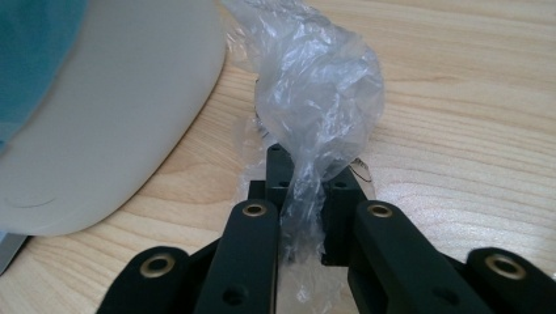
Can you tell how far the surface at [491, 149] is from the camera? No need to be exact. Tell me briefly. Depth: 5 inches.
Which of the surface at [415, 16] and the surface at [474, 207] is the camera farther from? Tell me briefly. The surface at [415, 16] is the more distant one.
So how far away from us is the surface at [109, 262] in this picture? No need to be exact. Tell me briefly. Around 6 inches.
Work out which of the surface at [197, 147] and the surface at [540, 170] is closer to the camera. Tell me briefly. The surface at [540, 170] is nearer.
Estimate how far from the lens the surface at [409, 155] is. No need to be exact. Tell me briefly. It's 5 inches away.
If you measured straight from the surface at [491, 149] to the surface at [197, 147] with a ruler, what would you get? No need to be exact. Tell me briefly. About 6 inches apart.
